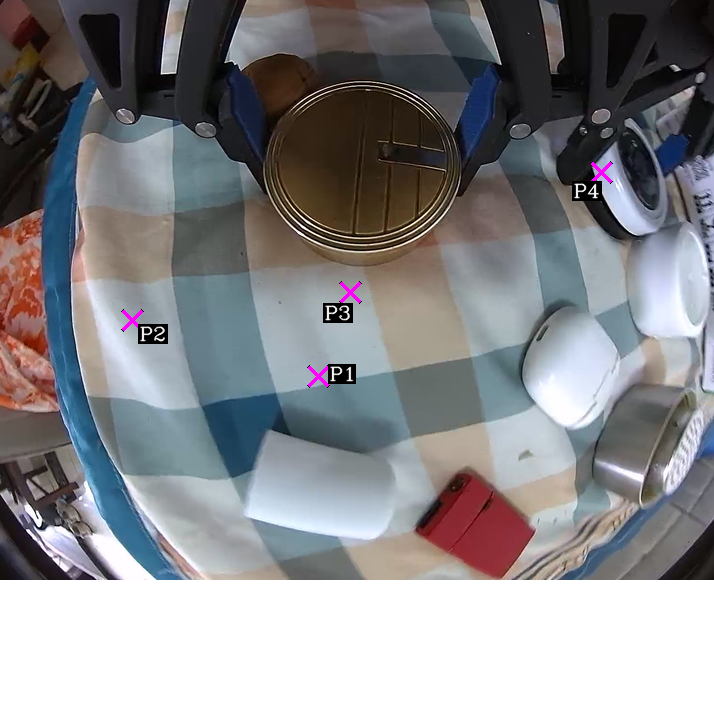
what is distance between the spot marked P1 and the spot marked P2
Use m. 0.079 m.
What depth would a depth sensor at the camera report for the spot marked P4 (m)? 0.105 m.
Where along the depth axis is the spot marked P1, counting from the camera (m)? 0.107 m.
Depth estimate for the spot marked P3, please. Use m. 0.110 m.
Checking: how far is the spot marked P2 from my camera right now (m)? 0.094 m.
